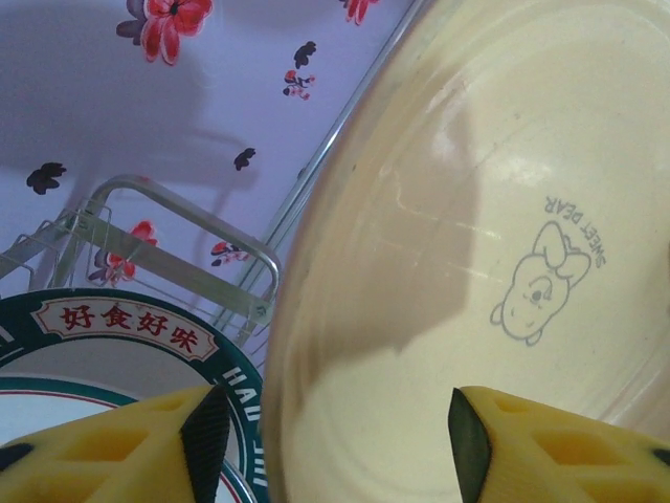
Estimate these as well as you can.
**Question:** With the least rotation, the arm should get the plate seen at 131,345 off the edge of the image. Should the camera yaw right or left?
**Answer:** right

**Question:** Is the part of the plate seen at 131,345 lost if only the left half of the frame is kept?
**Answer:** no

